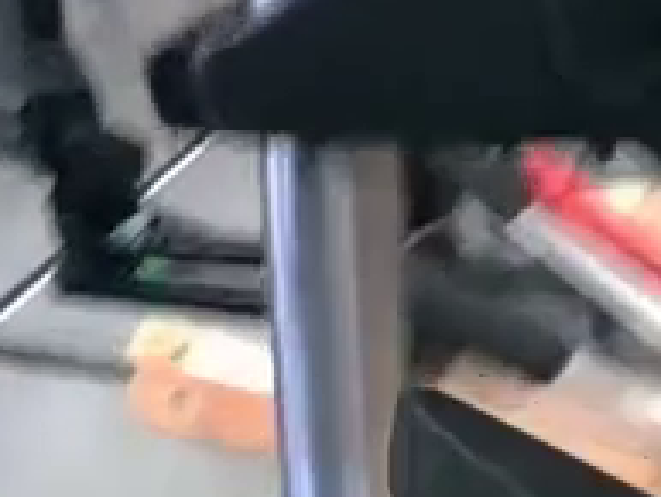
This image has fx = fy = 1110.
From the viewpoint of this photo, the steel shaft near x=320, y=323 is 133 mm away.
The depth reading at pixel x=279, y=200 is 130 mm.
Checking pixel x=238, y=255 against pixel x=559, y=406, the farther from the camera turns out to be pixel x=238, y=255.
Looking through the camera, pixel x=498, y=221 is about 495 mm away.
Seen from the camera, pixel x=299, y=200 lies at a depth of 129 mm.
